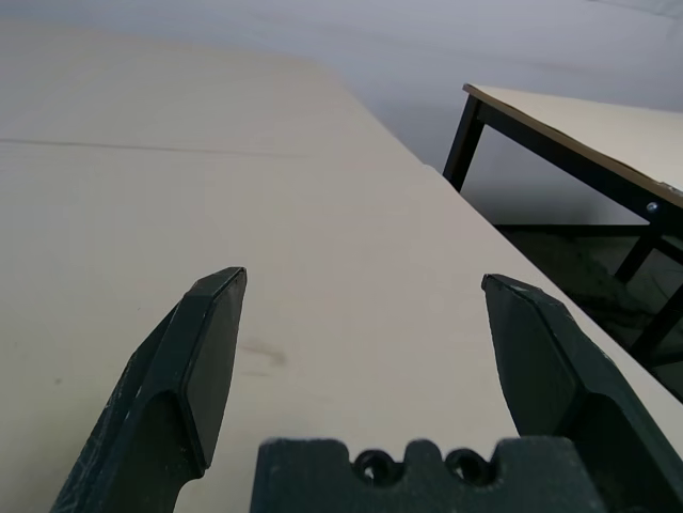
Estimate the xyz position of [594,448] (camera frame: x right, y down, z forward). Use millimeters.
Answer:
(49, 36, 79)

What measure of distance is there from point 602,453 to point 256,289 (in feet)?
0.641

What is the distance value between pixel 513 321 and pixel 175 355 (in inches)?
3.13

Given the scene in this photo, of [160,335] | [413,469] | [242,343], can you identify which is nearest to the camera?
[413,469]

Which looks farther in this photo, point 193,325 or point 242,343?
point 242,343

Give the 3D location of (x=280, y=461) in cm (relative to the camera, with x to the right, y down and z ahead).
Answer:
(-0.8, 3.0, 6.0)

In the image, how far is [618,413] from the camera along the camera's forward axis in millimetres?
74

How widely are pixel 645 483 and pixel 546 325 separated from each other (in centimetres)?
3.2

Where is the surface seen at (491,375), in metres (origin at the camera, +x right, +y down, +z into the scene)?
(0.079, 0.061, 0.213)

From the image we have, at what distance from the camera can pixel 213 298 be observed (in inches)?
3.91

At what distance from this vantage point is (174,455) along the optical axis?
0.080m

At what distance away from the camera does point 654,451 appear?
67 mm

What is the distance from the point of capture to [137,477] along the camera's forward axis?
2.66 inches

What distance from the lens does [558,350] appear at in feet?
0.280

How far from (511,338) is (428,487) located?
0.059m

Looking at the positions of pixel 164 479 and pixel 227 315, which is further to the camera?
pixel 227 315

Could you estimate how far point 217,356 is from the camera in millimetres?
96

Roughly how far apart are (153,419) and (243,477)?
9.8 cm

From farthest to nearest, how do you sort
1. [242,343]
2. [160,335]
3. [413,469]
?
[242,343] > [160,335] > [413,469]

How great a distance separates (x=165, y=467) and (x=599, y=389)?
81 millimetres

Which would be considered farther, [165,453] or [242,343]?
[242,343]

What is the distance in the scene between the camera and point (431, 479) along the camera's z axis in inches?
2.30

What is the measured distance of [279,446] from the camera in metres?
0.063
